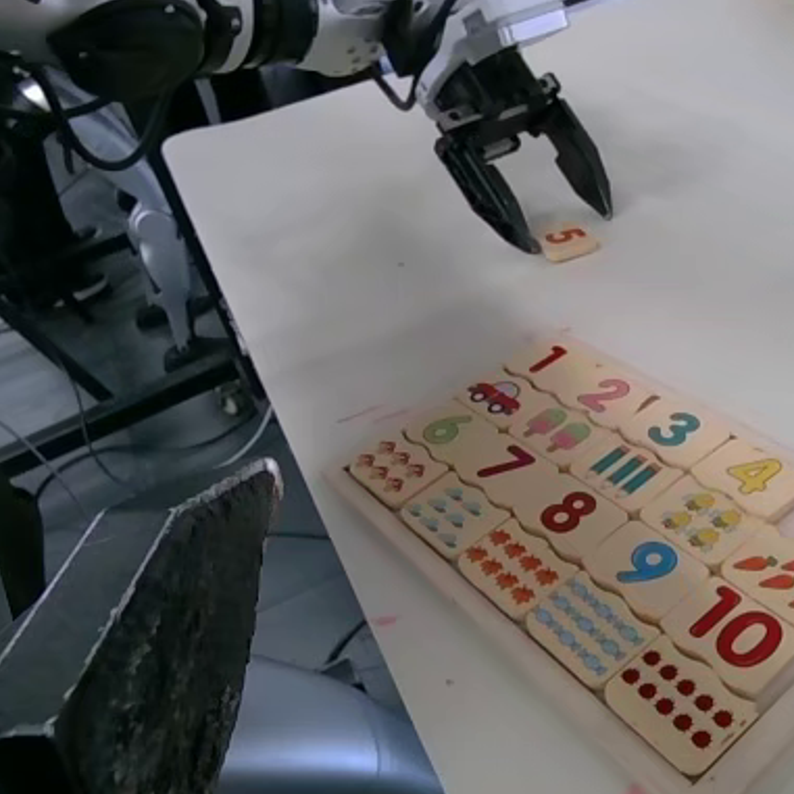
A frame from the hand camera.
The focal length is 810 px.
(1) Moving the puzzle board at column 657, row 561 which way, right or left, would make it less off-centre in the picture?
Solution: left
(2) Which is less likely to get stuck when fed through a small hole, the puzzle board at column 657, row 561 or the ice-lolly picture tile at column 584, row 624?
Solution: the ice-lolly picture tile
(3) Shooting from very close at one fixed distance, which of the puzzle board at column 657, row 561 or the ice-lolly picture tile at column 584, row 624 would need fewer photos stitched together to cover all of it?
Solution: the ice-lolly picture tile
